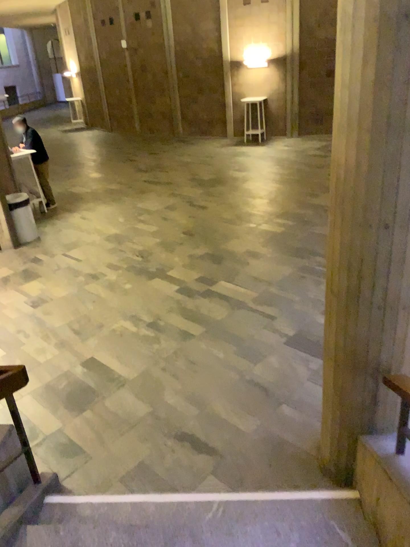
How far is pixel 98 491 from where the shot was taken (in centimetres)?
300

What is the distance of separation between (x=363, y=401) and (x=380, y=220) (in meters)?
1.09

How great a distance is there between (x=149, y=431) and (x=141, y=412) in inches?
9.2

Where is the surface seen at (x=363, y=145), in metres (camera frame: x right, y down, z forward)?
(0.70, -0.54, 1.99)

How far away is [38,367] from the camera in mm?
4340

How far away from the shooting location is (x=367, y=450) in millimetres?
2514

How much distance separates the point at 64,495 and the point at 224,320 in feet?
8.06

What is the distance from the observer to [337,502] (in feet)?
8.87

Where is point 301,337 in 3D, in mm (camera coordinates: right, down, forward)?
(956, 690, 4480)

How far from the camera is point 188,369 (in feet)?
13.7

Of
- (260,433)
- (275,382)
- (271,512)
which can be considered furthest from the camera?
(275,382)

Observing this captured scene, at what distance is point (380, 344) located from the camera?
2.33 metres

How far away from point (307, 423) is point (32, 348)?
283cm

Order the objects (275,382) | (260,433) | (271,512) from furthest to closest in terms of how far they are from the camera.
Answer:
(275,382) → (260,433) → (271,512)

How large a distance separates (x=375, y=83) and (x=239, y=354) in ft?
9.62

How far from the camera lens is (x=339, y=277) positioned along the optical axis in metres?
2.34

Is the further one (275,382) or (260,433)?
(275,382)

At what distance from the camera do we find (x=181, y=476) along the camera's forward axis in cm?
308

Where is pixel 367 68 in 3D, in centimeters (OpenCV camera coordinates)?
(67, -81, 186)

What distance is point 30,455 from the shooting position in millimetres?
3037

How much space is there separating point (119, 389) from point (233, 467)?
132 cm
